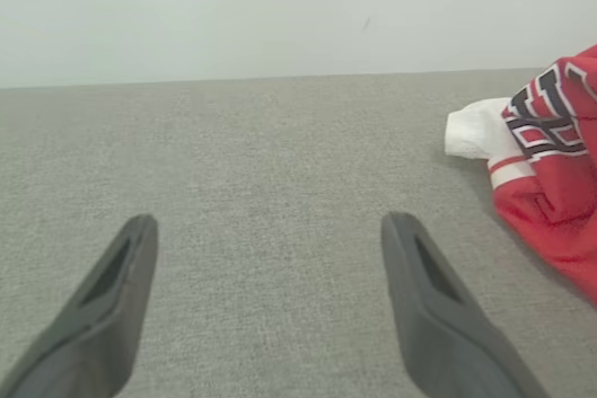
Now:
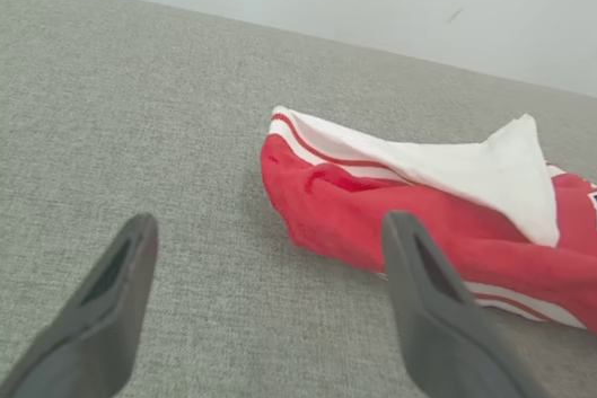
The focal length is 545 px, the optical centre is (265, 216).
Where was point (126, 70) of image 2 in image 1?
[63, 159]
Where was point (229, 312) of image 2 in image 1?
[185, 352]
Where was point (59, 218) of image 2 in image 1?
[24, 308]
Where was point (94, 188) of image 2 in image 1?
[50, 274]
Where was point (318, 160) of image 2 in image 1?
moved
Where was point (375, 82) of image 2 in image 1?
[289, 112]
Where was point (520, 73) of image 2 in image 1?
[437, 61]
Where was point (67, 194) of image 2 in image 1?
[28, 285]
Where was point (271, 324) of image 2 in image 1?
[222, 353]
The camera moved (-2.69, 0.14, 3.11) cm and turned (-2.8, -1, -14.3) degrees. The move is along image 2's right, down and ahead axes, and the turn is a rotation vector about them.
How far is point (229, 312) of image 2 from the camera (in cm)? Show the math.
Same point in image 1: (185, 352)
Lens distortion: small
With the camera's turn undone = (185, 352) rotated by (2.8, 1, 14.3) degrees = (168, 302)
Shift in x = 168 - 229 = -61 px
Pixels from centre = 168 - 265 = -97 px
Depth = (focal length * move right - pixels from centre * move ahead) / shift = (545 * (-2.69) - (-97) * 3.11) / (-61) = (-1466.05 - (-301.67)) / (-61) = -1164.38 / (-61) = 19.1 cm
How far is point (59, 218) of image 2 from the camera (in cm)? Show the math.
Same point in image 1: (24, 308)
Lens distortion: small
With the camera's turn undone = (24, 308) rotated by (2.8, 1, 14.3) degrees = (24, 220)
Shift in x = 24 - 59 = -35 px
Pixels from centre = 24 - 265 = -241 px
Depth = (focal length * move right - pixels from centre * move ahead) / shift = (545 * (-2.69) - (-241) * 3.11) / (-35) = (-1466.05 - (-749.51)) / (-35) = -716.54 / (-35) = 20.5 cm
